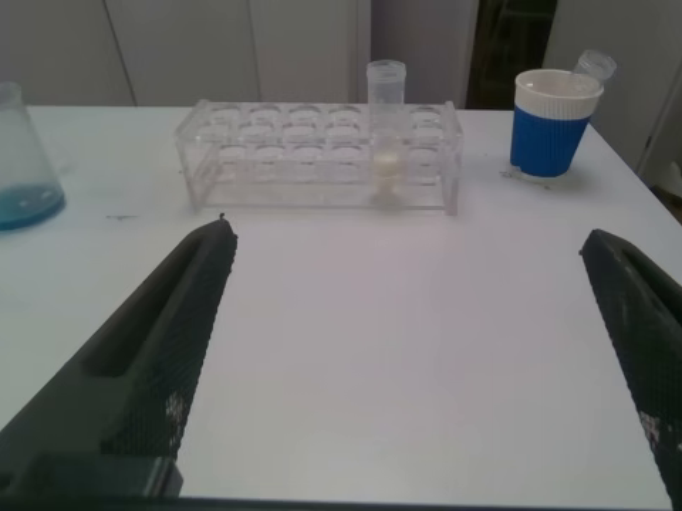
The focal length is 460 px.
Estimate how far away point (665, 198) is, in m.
1.705
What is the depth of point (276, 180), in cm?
43.1
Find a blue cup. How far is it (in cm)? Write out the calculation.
Pixel: (559, 94)
Edge pixels: (552, 176), (560, 71)
Apparent size = √((560 - 552)² + (176 - 71)²) = 105 px
True size ≈ 10.1 cm
Distance from the camera = focal length × true size / apparent size = 460 × 10.1 / 105 = 44.2 cm
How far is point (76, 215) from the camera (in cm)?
41.3
